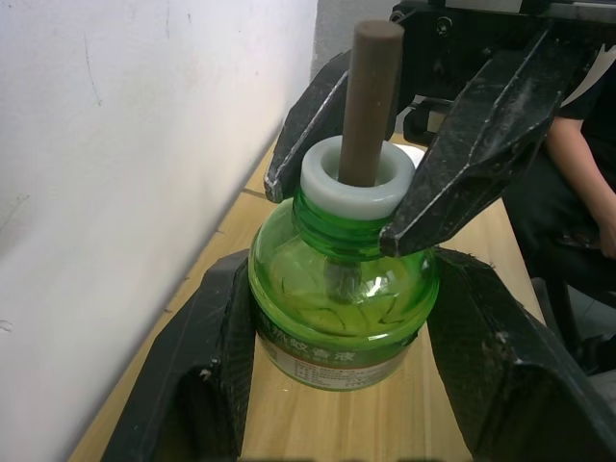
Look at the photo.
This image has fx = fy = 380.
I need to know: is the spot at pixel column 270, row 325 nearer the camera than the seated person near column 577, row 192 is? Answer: Yes
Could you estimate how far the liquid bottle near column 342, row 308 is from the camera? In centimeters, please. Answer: 6.9 cm
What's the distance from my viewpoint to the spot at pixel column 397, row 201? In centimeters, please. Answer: 6.2 cm
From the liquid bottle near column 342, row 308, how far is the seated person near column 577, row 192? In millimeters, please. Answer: 962 mm
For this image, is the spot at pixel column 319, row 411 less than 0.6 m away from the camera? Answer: Yes
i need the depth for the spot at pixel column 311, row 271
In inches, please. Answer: 2.8 in
